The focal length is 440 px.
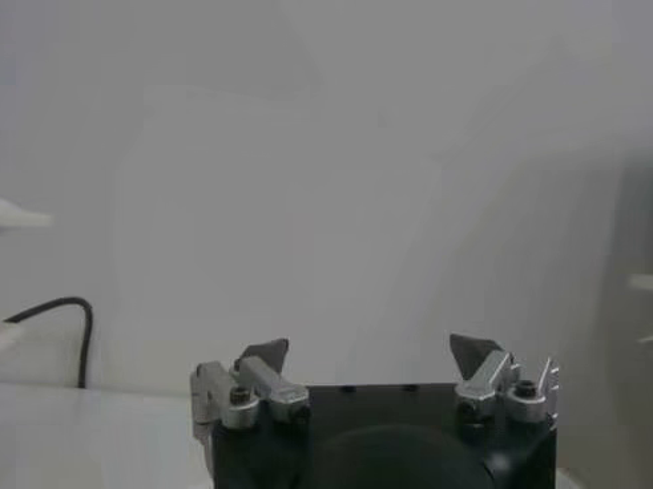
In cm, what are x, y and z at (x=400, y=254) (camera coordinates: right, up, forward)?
(9.7, -1.3, 56.1)

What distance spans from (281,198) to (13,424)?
0.33 m

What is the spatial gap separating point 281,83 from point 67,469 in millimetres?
427

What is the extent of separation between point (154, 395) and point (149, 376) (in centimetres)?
2.3

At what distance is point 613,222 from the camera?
62.7 cm

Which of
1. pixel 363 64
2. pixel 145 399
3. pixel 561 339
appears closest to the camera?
pixel 145 399

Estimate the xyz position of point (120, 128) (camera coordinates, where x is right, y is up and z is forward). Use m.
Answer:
(-0.224, 0.127, 0.498)

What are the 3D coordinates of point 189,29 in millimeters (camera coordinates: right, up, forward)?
(-151, 238, 500)

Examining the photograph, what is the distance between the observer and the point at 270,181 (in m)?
0.53

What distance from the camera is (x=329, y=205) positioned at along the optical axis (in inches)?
21.34

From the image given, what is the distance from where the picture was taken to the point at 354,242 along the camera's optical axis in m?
0.55

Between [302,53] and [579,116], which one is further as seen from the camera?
[579,116]

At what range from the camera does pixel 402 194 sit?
1.831 feet

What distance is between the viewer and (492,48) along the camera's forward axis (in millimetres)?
571

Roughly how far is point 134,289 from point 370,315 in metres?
0.28

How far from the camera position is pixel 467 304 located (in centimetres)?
58.1

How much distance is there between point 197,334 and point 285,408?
0.40 metres

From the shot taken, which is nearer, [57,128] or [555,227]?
[57,128]

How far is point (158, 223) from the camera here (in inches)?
19.92

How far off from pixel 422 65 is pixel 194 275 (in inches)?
14.96

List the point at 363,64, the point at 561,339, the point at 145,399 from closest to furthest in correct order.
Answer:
the point at 145,399 < the point at 363,64 < the point at 561,339

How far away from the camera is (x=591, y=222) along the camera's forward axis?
0.62m

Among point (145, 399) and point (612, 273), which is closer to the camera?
point (145, 399)
